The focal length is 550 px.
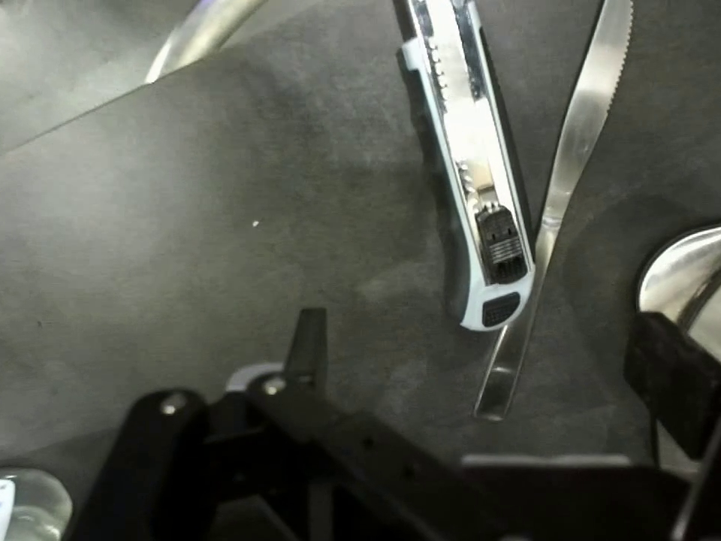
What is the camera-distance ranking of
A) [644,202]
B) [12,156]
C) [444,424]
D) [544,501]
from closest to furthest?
[544,501] < [12,156] < [644,202] < [444,424]

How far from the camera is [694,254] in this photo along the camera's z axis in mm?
266

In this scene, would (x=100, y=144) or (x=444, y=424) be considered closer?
(x=100, y=144)

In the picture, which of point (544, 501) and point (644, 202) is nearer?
point (544, 501)

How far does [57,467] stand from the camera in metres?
0.30

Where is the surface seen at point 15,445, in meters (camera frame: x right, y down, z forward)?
(-0.179, 0.091, 0.293)

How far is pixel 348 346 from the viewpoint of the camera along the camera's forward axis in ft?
0.93

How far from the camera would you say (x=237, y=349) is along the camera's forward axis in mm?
281

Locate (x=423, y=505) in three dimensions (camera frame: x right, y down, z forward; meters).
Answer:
(0.009, 0.032, 0.075)

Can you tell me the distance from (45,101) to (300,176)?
108 millimetres

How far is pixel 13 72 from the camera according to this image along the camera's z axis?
8.96 inches

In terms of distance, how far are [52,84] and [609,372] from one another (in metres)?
0.30

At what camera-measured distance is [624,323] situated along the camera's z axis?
0.954ft

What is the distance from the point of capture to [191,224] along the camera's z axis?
0.26 meters

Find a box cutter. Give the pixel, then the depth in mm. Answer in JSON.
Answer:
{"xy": [469, 143], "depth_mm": 232}

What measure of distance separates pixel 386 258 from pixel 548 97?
0.10m

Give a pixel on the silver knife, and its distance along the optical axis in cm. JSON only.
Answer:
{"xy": [583, 124], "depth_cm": 24.9}

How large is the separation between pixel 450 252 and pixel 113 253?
158mm

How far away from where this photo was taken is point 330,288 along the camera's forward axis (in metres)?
0.27
